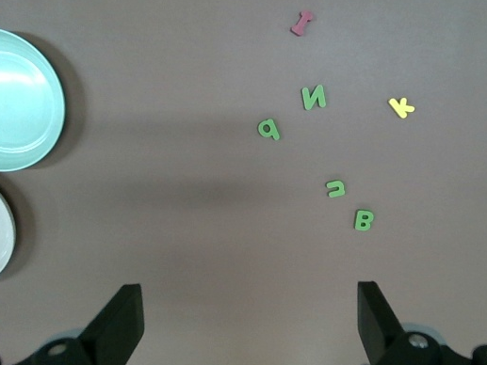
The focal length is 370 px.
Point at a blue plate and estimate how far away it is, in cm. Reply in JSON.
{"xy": [19, 110], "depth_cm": 52.0}
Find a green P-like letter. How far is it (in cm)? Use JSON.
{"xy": [267, 129], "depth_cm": 52.6}
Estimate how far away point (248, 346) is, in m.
0.593
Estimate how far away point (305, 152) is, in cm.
53.1
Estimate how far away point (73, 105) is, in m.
0.523
